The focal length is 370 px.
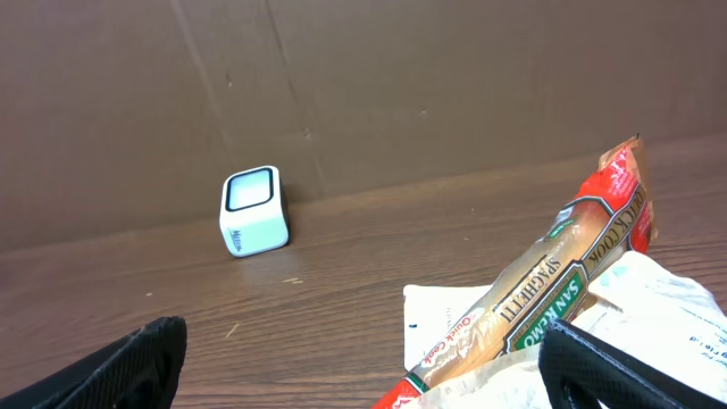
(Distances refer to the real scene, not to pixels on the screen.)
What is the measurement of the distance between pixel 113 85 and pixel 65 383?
70.7cm

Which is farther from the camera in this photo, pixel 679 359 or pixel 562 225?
pixel 562 225

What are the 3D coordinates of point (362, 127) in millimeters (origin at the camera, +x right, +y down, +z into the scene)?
(5, -121, 597)

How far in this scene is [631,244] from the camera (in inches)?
10.16

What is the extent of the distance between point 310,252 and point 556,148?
0.409m

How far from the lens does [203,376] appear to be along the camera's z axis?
1.126 feet

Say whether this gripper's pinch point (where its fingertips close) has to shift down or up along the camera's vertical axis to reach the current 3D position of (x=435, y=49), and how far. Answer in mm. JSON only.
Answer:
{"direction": "up", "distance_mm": 257}

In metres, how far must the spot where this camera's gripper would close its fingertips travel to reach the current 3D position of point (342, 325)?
0.280

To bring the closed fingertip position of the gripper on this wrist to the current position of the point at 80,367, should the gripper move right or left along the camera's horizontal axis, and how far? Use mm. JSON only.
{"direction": "left", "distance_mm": 51}

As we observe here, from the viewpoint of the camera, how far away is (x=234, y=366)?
1.135 ft

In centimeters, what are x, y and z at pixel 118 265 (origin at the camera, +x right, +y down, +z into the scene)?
(-39.9, 10.3, 60.4)

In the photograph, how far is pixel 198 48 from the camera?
57.2 centimetres

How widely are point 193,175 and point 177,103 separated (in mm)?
130

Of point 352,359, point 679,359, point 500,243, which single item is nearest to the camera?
point 679,359

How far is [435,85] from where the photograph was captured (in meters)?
0.554

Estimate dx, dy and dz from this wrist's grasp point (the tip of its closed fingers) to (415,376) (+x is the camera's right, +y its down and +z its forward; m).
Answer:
(0.030, 0.060, 0.106)

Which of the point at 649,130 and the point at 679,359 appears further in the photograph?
the point at 649,130

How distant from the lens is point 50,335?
46.3 centimetres

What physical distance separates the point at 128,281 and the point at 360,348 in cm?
40.8

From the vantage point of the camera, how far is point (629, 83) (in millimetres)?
518

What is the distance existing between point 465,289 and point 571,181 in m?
0.293

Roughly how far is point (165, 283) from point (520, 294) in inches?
18.71

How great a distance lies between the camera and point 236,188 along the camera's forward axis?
22.01 inches

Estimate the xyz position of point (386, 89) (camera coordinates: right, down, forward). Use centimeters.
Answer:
(4.1, -17.4, 56.4)

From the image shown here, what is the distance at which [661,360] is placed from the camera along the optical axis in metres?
0.188

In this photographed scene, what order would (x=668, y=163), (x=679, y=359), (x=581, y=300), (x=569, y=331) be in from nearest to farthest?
(x=569, y=331) < (x=679, y=359) < (x=581, y=300) < (x=668, y=163)

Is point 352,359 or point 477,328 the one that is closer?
point 477,328
